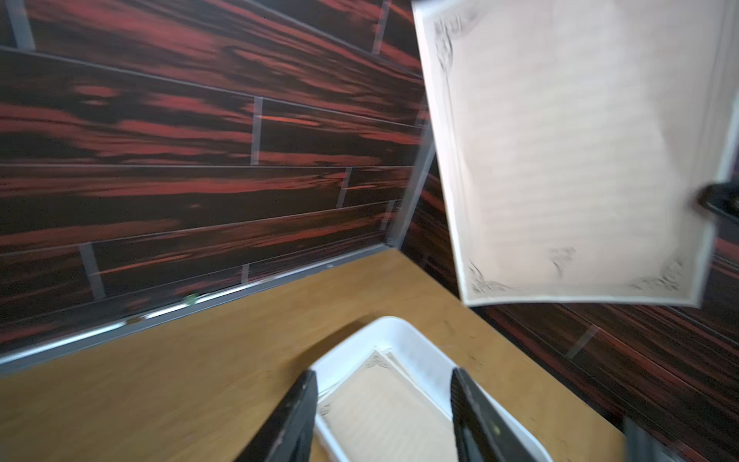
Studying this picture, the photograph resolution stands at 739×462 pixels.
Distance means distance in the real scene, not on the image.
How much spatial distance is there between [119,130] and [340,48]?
1.118 ft

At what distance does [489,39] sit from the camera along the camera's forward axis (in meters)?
0.198

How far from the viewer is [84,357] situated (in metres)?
0.378

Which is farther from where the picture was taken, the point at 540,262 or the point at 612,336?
the point at 612,336

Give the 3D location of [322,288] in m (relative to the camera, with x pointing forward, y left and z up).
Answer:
(0.637, 0.137, -0.126)

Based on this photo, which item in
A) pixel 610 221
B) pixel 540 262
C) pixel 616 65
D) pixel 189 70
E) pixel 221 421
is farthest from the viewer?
pixel 221 421

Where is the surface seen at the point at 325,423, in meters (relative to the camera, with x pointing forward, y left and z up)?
(0.393, 0.080, -0.270)

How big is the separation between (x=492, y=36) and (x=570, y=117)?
0.082 metres

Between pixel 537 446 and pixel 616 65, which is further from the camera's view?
pixel 537 446

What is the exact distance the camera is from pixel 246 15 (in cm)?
34.3

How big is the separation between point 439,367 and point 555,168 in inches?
15.34

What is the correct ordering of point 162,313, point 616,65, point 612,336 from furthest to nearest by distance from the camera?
point 612,336, point 162,313, point 616,65

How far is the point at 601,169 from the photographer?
192 millimetres

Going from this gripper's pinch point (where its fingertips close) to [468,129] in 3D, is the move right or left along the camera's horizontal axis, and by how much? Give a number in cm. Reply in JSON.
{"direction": "right", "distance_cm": 7.7}

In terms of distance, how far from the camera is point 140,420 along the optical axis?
340 millimetres

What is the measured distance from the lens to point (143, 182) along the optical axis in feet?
1.167

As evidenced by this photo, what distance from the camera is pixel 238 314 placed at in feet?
1.675

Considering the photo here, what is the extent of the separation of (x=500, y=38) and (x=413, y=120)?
52.0 centimetres

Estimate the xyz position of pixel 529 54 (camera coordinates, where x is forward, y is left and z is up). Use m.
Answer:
(0.190, -0.111, 0.124)

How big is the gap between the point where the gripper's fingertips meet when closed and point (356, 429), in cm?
38.4

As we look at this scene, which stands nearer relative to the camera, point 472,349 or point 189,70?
point 189,70

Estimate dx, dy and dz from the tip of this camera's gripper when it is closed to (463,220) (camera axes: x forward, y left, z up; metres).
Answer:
(0.147, -0.079, 0.062)

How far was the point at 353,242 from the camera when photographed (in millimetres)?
783

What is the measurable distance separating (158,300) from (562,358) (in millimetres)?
870

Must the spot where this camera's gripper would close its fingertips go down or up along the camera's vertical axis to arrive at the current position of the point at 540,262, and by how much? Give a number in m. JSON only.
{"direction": "up", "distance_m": 0.026}

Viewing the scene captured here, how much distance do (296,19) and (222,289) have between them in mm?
483

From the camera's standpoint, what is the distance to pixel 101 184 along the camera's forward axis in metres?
0.328
